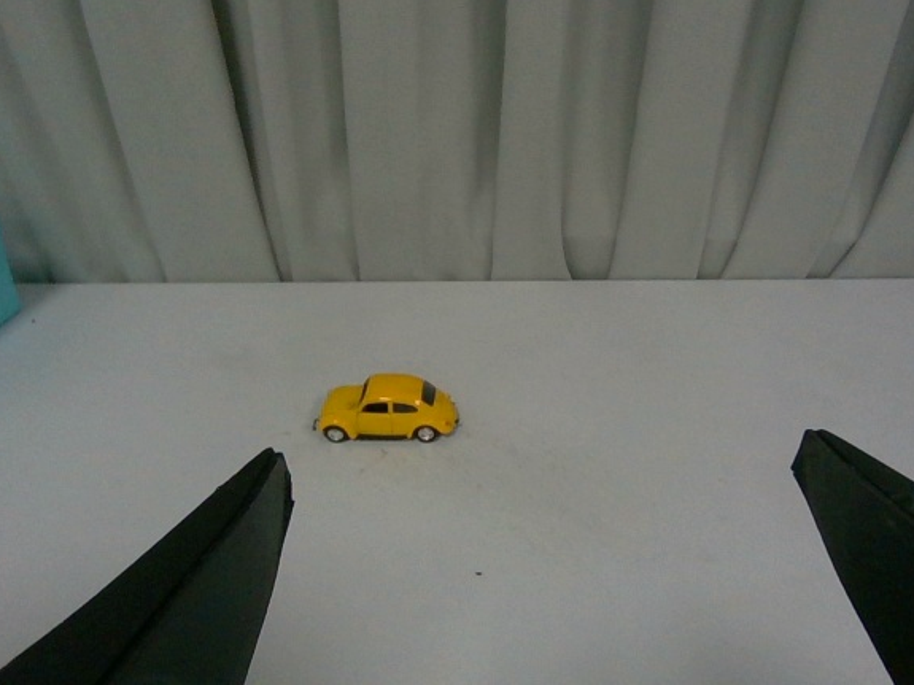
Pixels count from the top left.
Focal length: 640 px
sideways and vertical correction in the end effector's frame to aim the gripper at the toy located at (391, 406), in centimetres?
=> 6.1cm left; 21.7cm down
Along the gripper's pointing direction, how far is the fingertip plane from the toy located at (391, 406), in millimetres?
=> 284mm
